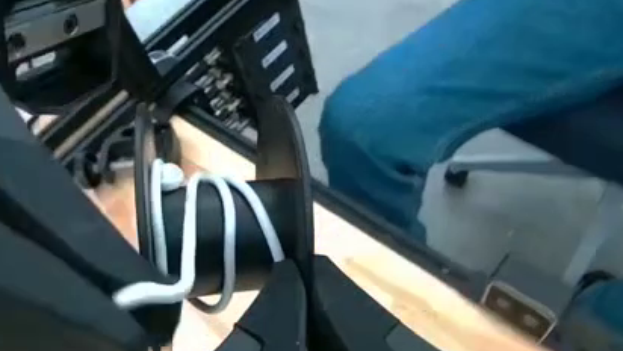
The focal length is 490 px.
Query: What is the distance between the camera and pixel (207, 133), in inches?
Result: It's roughly 20.1 inches from the lens.
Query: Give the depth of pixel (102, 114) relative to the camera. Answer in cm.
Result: About 53.5 centimetres.
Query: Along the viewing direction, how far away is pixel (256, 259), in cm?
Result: Around 11.3 centimetres.
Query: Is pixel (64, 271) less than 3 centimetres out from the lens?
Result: no
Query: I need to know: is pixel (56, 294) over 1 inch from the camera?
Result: yes
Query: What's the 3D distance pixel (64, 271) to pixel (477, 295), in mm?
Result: It's about 340 millimetres.
